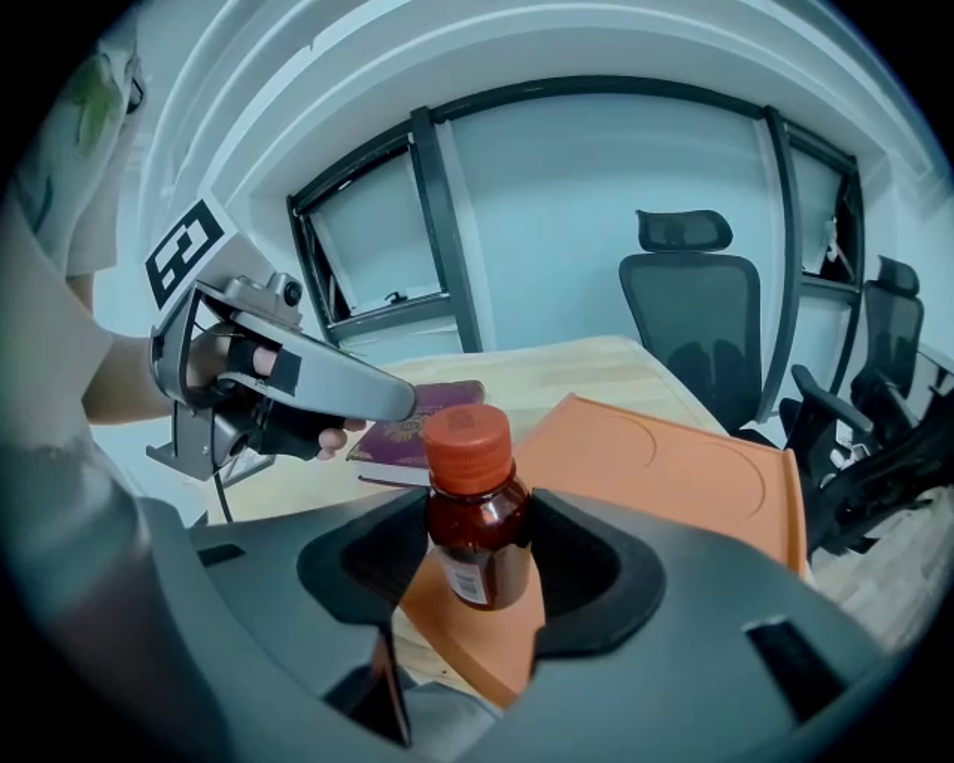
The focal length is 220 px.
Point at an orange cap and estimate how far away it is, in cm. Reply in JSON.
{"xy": [468, 452], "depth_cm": 8.0}
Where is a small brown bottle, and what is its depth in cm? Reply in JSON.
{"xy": [479, 523], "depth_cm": 8.6}
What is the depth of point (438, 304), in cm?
101.3
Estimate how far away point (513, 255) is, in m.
0.908
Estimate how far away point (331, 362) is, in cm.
9.8
